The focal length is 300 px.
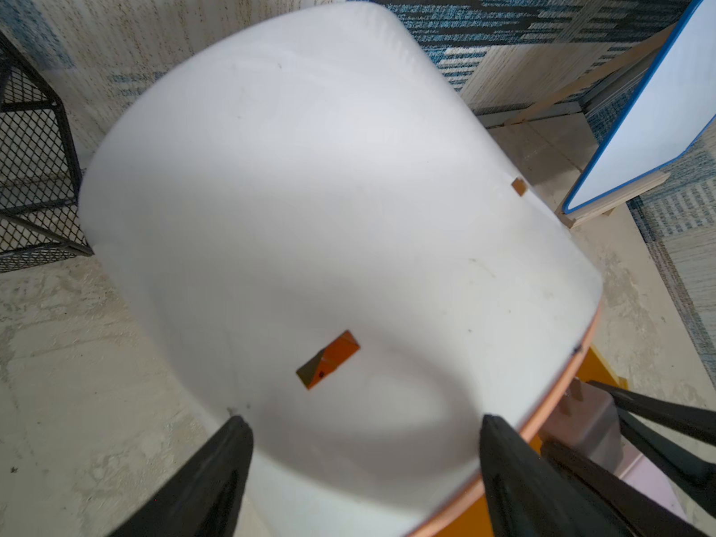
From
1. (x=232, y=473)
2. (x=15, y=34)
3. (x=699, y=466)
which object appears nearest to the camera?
(x=232, y=473)

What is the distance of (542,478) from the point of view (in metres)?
0.068

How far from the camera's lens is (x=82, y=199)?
0.128 meters

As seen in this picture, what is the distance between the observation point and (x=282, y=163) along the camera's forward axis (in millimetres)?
115

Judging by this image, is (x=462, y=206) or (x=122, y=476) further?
(x=122, y=476)

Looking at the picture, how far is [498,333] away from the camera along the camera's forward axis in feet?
0.350

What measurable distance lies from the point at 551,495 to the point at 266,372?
0.278ft

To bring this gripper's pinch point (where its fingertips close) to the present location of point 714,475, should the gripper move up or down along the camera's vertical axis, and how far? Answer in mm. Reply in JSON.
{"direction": "down", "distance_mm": 59}

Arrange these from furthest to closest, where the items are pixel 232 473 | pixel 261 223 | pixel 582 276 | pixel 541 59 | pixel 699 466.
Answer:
1. pixel 541 59
2. pixel 699 466
3. pixel 582 276
4. pixel 261 223
5. pixel 232 473

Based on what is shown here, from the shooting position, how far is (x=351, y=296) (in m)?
0.107

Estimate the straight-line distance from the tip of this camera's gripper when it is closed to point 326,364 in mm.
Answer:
24

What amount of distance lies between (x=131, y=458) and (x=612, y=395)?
0.371 meters

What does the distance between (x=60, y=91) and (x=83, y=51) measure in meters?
0.044

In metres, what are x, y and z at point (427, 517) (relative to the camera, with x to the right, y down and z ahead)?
(0.021, 0.072, 0.093)

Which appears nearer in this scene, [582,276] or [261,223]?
[261,223]

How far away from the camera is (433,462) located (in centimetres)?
9.5

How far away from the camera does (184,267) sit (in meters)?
0.114

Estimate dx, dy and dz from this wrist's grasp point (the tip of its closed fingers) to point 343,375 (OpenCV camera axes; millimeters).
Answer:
(-8, -15, 4)

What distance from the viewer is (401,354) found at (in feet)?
0.331

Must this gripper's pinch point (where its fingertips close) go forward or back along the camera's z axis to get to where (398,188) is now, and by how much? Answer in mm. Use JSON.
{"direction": "forward", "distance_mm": 25}

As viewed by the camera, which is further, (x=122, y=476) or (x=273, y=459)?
(x=122, y=476)

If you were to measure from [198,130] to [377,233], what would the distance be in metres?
0.076

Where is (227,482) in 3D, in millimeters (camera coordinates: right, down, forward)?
(-35, 54, 83)

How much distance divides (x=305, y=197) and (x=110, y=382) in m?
0.284

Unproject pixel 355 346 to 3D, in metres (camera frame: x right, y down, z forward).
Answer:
(-0.001, 0.024, 0.102)

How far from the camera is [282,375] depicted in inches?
4.09

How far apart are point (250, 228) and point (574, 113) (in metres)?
0.684
